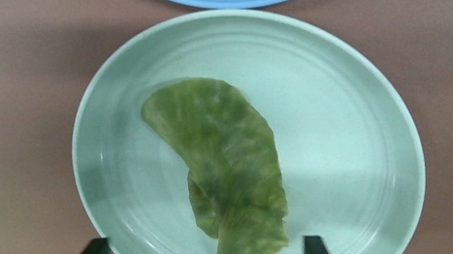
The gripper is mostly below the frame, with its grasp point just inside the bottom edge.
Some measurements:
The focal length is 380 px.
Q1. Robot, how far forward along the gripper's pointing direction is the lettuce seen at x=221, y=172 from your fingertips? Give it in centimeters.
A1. About 5.0 cm, forward only.

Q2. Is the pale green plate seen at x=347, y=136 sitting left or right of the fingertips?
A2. Should be right.

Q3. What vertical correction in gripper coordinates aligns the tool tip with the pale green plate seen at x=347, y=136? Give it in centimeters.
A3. It's 4.0 cm up.

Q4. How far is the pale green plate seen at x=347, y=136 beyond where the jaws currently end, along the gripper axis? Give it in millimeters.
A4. Still 47 mm.

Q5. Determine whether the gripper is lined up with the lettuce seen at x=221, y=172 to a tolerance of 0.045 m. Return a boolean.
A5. true

